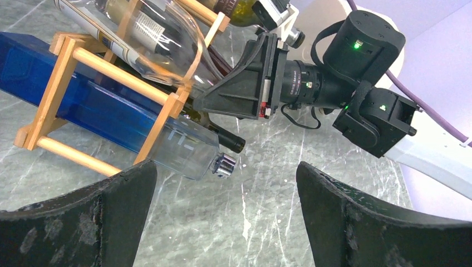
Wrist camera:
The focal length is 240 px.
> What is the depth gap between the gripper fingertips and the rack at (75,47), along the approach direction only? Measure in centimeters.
Roughly 12.4 cm.
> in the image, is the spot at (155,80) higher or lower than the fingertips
The spot at (155,80) is higher in the image.
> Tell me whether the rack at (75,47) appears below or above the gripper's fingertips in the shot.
The rack at (75,47) appears above the gripper's fingertips in the shot.
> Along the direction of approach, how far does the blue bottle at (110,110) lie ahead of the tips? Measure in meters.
I'd say 0.121 m.
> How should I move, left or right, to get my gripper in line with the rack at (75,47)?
Should be left.
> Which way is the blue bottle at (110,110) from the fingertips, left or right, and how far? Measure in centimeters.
Something like 14.5 cm to the left.
